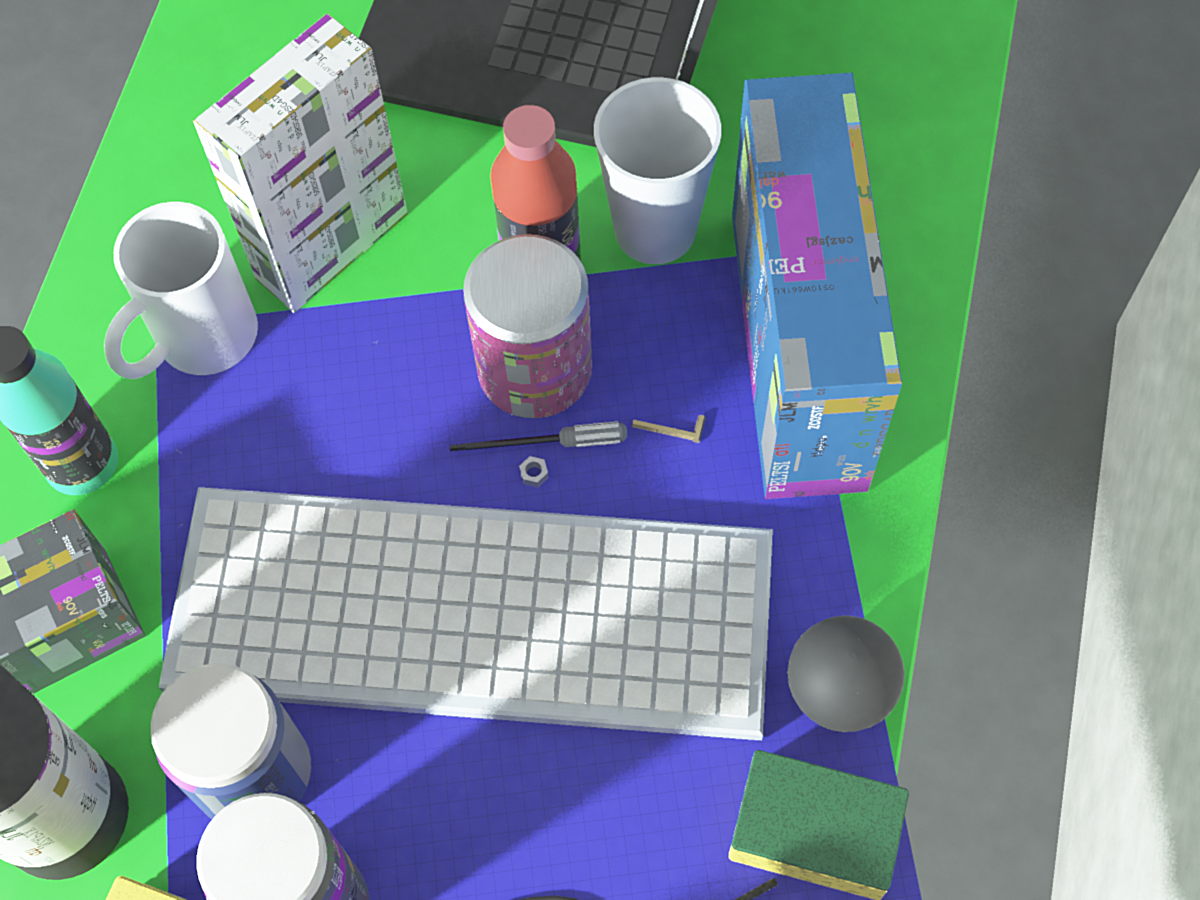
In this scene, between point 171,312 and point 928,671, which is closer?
point 171,312

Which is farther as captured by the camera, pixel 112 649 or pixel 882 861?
pixel 112 649

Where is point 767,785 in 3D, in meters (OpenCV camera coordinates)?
(0.094, 0.188, 0.964)

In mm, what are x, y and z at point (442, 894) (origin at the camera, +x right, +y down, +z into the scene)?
(-90, 253, 977)

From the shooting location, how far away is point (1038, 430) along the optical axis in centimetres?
206.6

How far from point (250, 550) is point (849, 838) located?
0.396 m

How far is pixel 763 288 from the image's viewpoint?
3.294 ft

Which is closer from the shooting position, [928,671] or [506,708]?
[506,708]

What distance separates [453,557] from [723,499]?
173mm

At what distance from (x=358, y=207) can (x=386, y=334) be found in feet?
0.277

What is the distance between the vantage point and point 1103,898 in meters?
1.599

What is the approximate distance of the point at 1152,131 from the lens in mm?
2242

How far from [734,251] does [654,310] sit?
0.231ft

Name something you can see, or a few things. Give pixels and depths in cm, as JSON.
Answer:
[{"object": "bottle", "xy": [52, 417], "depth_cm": 99.6}, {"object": "keyboard", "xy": [479, 611], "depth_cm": 103.0}]

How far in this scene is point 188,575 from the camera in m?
1.046

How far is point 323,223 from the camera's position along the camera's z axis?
3.579 ft

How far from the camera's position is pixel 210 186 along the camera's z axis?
118.0 cm

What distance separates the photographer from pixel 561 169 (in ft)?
3.367
